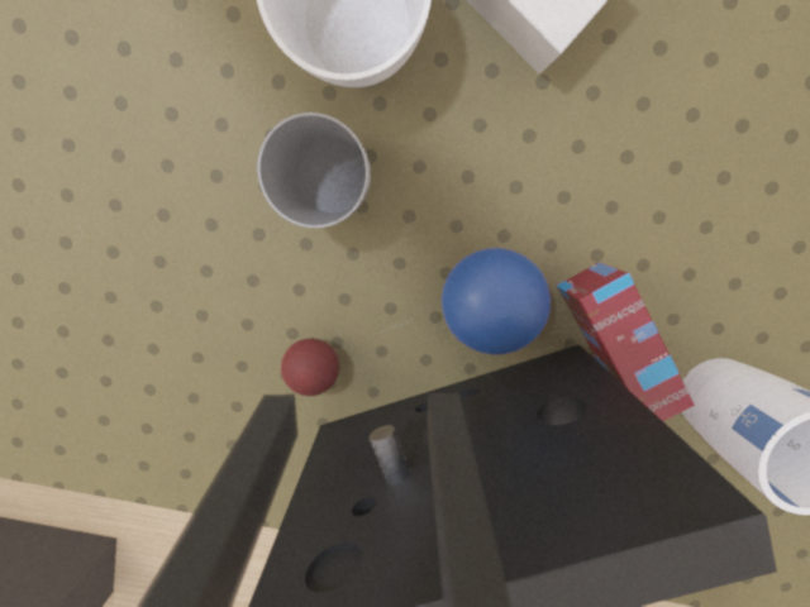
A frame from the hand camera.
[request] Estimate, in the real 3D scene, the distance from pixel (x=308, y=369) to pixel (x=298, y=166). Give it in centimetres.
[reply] 13.3 cm
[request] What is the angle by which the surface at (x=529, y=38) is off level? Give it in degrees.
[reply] 90 deg
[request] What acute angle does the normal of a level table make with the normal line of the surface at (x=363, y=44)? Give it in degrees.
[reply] 0 deg
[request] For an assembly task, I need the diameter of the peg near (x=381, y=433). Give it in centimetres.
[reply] 1.4 cm
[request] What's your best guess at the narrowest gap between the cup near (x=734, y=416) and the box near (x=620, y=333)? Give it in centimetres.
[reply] 1.4 cm
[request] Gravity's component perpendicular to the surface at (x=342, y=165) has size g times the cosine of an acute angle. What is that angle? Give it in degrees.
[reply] 0 deg
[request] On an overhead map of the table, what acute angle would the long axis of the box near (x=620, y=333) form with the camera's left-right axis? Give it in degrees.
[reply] 59 deg
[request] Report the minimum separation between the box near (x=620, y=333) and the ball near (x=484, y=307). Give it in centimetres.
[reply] 1.5 cm
